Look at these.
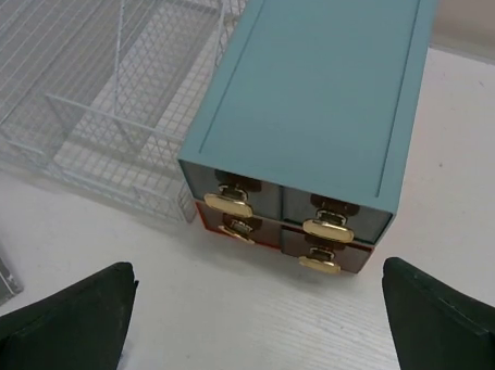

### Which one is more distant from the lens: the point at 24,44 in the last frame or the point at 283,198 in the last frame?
the point at 24,44 in the last frame

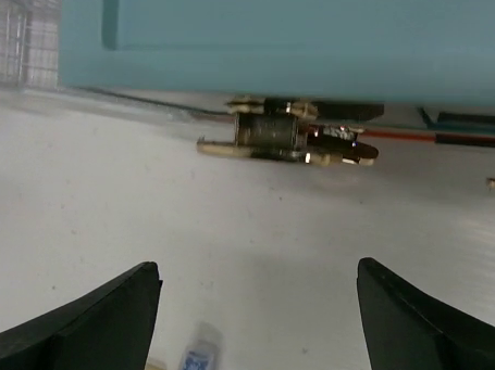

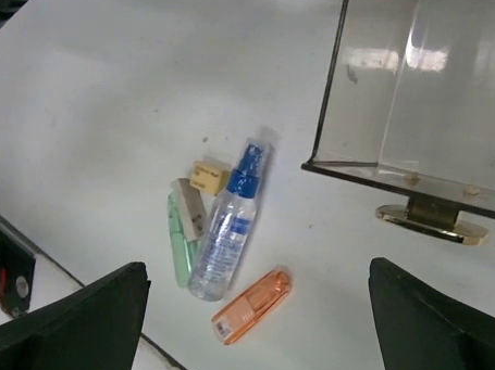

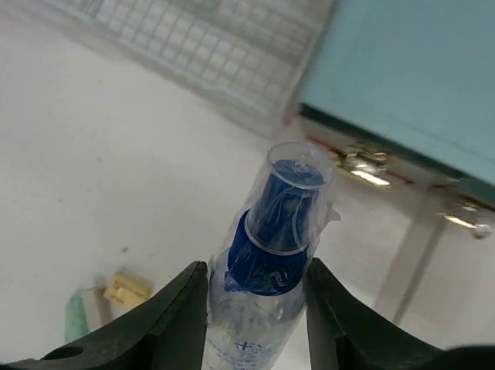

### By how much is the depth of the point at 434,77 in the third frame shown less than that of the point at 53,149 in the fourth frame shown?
120 mm

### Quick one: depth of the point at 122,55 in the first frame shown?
574 mm

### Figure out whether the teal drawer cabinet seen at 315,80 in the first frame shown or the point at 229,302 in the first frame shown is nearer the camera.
the teal drawer cabinet seen at 315,80 in the first frame shown

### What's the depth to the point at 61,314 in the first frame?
100 mm

